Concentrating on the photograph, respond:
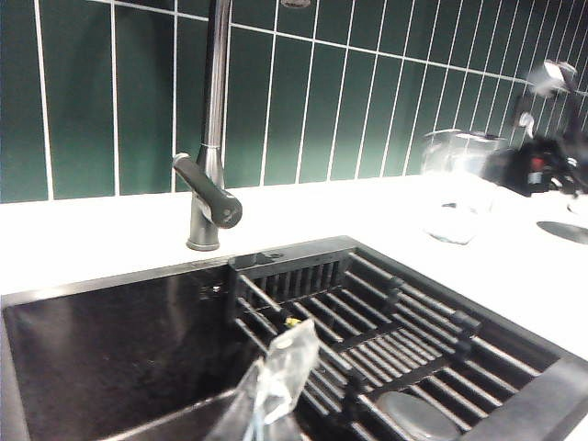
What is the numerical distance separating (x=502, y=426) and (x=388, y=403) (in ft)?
0.38

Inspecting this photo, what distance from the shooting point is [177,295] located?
49.8cm

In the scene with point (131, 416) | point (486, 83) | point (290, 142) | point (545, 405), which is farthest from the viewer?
point (486, 83)

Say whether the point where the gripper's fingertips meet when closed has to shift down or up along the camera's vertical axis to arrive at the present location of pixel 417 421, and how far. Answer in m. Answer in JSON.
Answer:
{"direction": "down", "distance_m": 0.147}

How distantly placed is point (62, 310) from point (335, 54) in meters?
0.56

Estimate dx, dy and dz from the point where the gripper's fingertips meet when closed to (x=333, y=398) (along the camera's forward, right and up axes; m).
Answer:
(0.314, 0.040, -0.135)

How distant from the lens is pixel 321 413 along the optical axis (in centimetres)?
41.7

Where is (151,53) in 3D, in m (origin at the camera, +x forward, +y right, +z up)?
(0.524, -0.188, 0.210)

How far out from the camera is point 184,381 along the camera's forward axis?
545 millimetres

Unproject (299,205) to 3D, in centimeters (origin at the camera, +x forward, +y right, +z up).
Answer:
(76.8, -0.4, 3.0)

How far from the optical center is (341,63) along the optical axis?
0.72 m

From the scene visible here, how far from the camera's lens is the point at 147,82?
20.95 inches

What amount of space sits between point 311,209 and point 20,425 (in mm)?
582

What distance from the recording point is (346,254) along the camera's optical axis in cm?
63.1

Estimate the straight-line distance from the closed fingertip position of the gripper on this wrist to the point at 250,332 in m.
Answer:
0.44

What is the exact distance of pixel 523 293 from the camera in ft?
1.89

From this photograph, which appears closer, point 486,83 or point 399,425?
point 399,425

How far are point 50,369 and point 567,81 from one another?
590mm

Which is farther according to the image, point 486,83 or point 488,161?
point 486,83

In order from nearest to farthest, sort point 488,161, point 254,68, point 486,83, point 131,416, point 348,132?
point 488,161, point 131,416, point 254,68, point 348,132, point 486,83

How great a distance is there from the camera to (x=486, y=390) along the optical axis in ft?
1.53

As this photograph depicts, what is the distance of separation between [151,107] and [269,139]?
19.8cm

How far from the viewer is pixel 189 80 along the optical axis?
1.853 ft

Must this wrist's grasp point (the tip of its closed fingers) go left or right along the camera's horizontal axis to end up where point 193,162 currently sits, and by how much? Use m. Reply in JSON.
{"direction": "left", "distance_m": 0.110}

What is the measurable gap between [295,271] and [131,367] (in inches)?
9.13

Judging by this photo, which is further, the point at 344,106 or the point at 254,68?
the point at 344,106

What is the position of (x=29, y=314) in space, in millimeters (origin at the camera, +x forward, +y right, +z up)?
(399, -259, -89)
